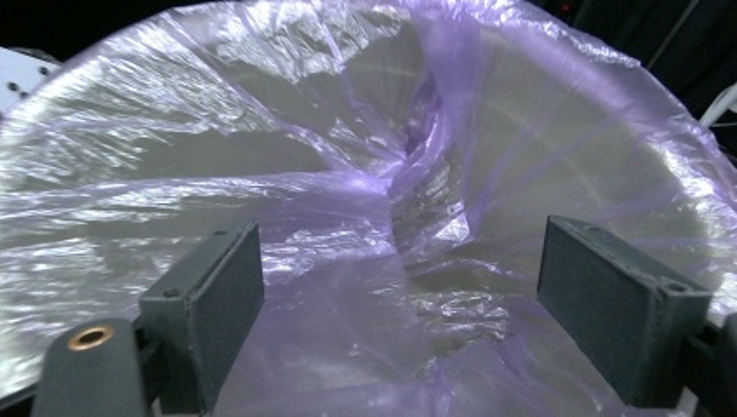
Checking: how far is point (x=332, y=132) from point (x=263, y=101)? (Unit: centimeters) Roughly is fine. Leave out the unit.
3
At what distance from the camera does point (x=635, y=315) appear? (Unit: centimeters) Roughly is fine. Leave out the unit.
7
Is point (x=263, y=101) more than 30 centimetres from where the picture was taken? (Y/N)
N
